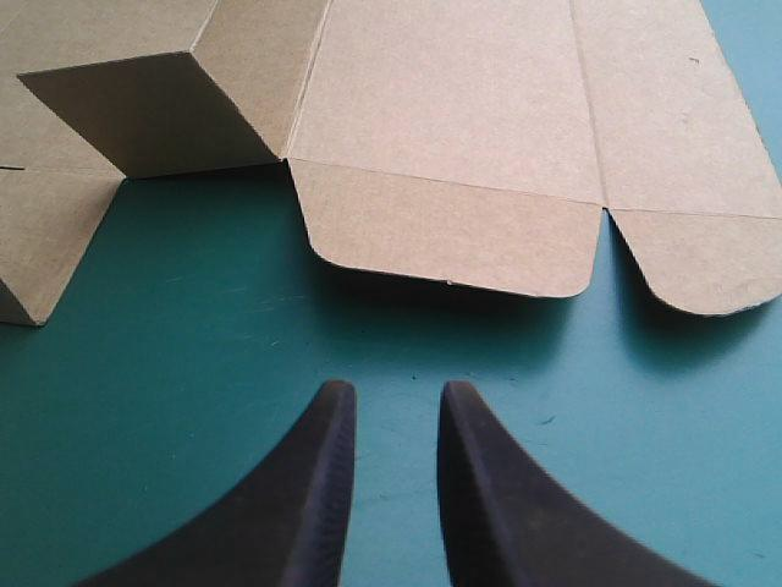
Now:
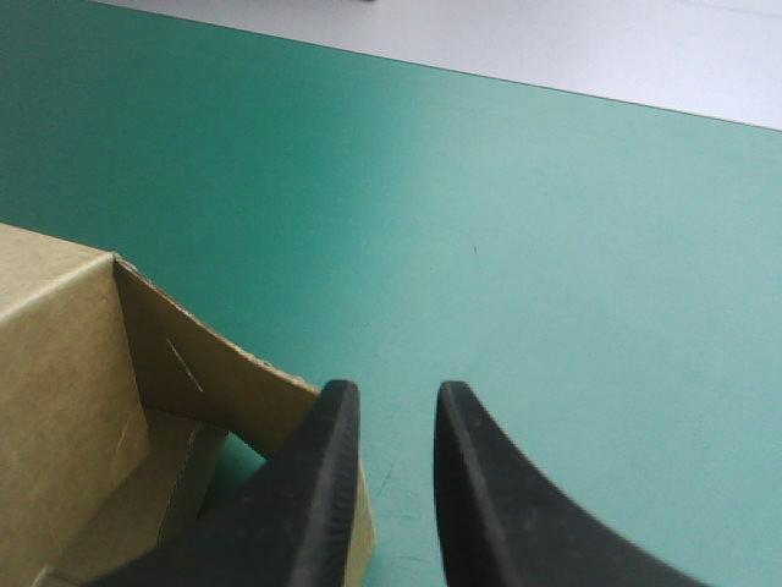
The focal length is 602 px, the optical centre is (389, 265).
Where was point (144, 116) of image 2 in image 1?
out of view
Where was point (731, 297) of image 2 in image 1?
out of view
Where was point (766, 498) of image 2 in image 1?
out of view
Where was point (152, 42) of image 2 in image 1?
out of view
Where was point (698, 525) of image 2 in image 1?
out of view
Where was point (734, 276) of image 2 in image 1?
out of view
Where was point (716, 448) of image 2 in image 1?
out of view
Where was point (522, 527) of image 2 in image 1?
on the gripper
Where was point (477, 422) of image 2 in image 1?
on the gripper
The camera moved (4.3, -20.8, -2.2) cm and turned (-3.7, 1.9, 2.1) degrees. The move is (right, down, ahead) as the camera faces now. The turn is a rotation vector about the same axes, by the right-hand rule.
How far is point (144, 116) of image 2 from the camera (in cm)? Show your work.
Same point in image 1: out of view, so can't triangulate
Depth by eye ≈ 57.1 cm
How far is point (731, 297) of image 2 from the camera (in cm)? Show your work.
Same point in image 1: out of view, so can't triangulate
Depth by eye ≈ 45.4 cm
